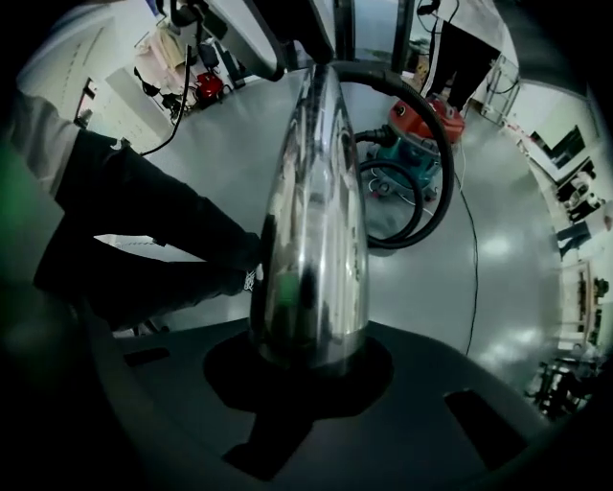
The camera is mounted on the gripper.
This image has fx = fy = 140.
If you measured from the camera, would point (x=391, y=147) or point (x=235, y=116) be closer?
Answer:
point (x=391, y=147)
If you measured from the camera, would point (x=382, y=209) or point (x=253, y=144) be closer?
Answer:
point (x=382, y=209)
If you measured from the camera, would point (x=426, y=269) or point (x=169, y=259) be closer?
Answer:
point (x=426, y=269)
What depth does the camera see point (x=243, y=184) at in cm? Leave out the unit.
Answer:
87.0
Between point (x=235, y=116) and point (x=391, y=147), what's the distance in cm? Leave out the unit.
Answer:
165.7
Measure the straight-line distance from point (x=169, y=259) to point (x=382, y=209). [cm] Leave out the unit.
Answer:
139.2
What's the distance between point (x=426, y=269) and point (x=253, y=144) in cm? Leave out the unit.
Answer:
139.7
